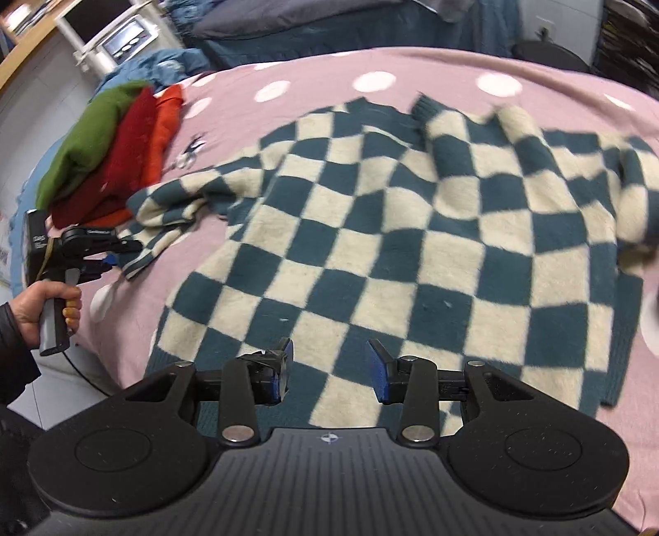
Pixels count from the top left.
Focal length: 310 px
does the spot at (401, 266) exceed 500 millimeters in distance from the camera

no

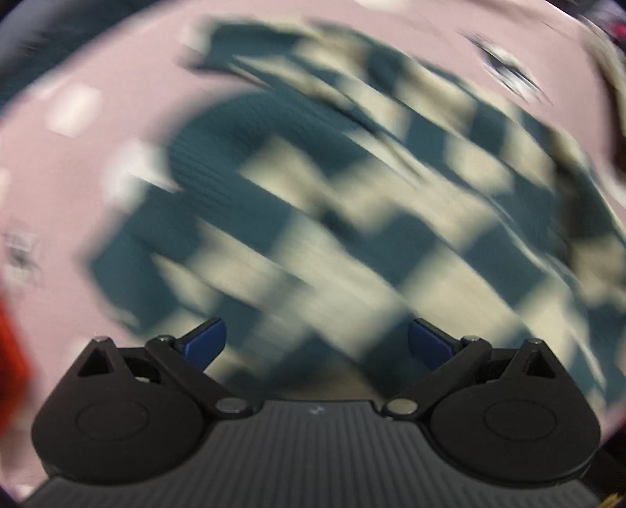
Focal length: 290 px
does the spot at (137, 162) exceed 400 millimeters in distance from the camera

no

